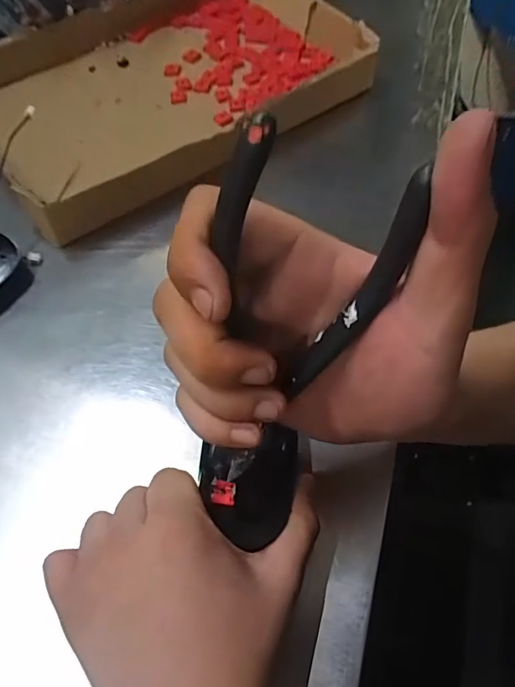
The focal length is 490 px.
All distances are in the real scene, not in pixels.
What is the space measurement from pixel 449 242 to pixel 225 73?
41.6cm

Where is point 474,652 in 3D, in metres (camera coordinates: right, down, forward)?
(0.231, 0.329, 0.476)

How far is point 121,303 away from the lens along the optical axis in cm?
35.3

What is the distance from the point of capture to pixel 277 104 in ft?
1.403

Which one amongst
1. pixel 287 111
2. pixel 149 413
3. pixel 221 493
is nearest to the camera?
pixel 221 493

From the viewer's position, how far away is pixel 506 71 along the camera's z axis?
1791 mm

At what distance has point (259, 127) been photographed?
0.145 metres

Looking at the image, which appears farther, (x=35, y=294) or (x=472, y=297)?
(x=35, y=294)

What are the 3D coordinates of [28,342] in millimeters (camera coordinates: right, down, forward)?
(-156, 3, 337)

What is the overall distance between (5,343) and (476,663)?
53.8 cm

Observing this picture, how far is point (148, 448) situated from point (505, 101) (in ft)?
6.229

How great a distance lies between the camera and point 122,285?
36.3cm

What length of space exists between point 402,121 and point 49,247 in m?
0.302

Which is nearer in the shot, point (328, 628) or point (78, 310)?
point (328, 628)

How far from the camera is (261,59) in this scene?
0.506 meters

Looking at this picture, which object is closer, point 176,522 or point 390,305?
point 390,305

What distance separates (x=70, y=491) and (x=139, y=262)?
0.585 ft

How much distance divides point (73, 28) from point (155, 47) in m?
0.077

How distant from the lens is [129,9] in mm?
543

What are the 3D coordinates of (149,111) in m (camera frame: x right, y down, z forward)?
(-0.098, -0.198, 0.489)

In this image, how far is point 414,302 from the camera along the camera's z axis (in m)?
0.167

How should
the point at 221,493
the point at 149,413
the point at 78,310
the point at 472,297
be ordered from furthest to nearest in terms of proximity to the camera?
1. the point at 78,310
2. the point at 149,413
3. the point at 221,493
4. the point at 472,297

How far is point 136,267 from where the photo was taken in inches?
14.66
